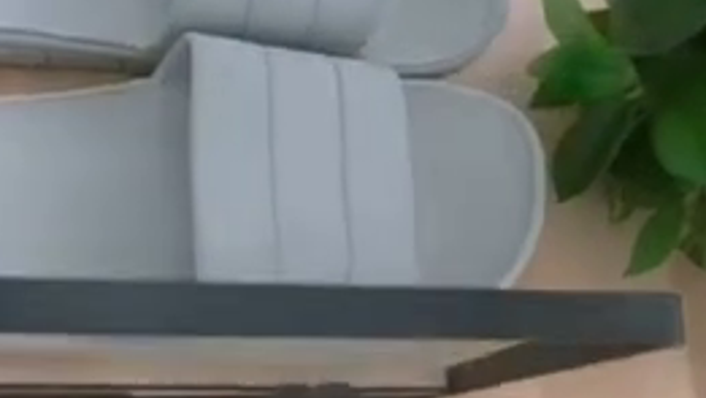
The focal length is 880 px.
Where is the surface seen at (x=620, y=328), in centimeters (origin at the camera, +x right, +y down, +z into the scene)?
(5.4, 2.7, 18.5)

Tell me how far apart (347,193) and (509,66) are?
0.175 m

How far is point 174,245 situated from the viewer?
270 mm

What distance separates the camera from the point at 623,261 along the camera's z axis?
1.285 ft

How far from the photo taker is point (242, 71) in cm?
26.8

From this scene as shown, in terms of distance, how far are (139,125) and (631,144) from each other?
18.6 centimetres

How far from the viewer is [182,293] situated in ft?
0.549

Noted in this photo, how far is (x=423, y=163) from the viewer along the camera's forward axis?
311mm

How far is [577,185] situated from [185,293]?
0.209 meters

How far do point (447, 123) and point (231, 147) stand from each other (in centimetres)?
9.2

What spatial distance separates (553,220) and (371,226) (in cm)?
14.3

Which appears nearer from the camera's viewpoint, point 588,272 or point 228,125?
point 228,125

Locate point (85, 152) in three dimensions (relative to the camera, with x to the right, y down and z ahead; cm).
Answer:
(-8.8, -1.5, 27.9)

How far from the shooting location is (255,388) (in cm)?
30.7

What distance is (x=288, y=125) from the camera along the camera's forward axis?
0.877ft

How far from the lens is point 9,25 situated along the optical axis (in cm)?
28.9

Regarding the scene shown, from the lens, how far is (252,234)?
0.830 feet

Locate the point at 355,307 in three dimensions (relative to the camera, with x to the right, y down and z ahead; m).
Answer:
(0.000, 0.022, 0.175)

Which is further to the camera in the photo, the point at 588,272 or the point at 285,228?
the point at 588,272
